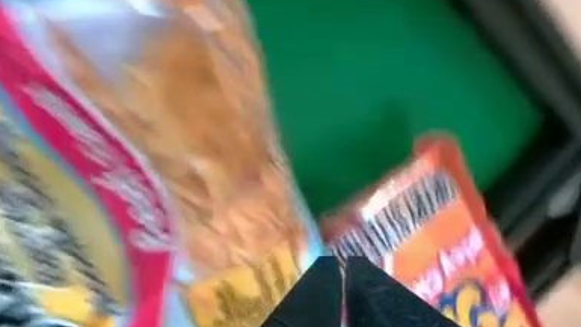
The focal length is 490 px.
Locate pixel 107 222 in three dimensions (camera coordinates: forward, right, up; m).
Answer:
(0.132, -0.049, -0.016)

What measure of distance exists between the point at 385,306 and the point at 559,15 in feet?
0.538

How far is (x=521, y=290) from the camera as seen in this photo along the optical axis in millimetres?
185

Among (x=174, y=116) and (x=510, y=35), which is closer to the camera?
(x=174, y=116)

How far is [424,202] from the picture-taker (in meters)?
0.175

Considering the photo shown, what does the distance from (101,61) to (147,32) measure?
0.013 metres

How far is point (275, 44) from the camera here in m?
0.163

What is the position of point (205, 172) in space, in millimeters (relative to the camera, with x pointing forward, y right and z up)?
(127, -22, -3)

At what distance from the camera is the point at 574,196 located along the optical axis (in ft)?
0.717

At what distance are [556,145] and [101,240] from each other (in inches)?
7.26

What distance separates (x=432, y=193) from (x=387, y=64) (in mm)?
49

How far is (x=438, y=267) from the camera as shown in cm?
17.7

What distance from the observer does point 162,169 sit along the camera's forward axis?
0.413 ft

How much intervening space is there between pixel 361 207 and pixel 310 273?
8.2cm

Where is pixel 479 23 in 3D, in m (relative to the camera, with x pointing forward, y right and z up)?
(0.181, 0.069, 0.051)

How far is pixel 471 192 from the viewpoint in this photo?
180 mm

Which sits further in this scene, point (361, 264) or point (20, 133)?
point (20, 133)

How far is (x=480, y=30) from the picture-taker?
0.600ft

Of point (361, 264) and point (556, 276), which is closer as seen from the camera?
point (361, 264)

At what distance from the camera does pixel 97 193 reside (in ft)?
0.419

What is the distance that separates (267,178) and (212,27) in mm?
41

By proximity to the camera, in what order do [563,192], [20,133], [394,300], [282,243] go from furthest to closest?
[563,192] → [282,243] → [20,133] → [394,300]

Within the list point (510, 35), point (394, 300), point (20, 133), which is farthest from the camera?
point (510, 35)
